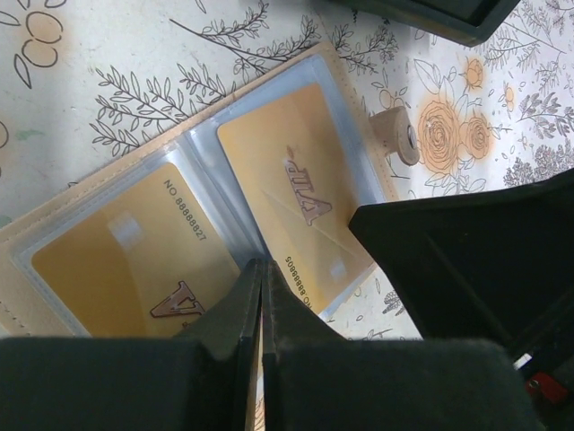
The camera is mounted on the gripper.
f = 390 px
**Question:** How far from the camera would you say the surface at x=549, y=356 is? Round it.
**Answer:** Maybe 10 cm.

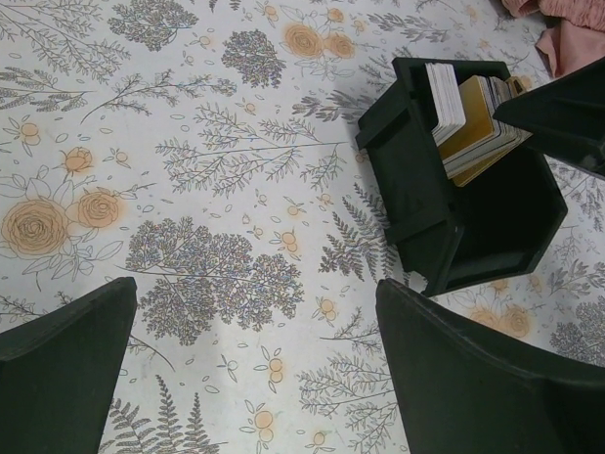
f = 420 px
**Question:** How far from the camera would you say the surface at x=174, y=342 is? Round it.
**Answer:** Maybe 27 cm.

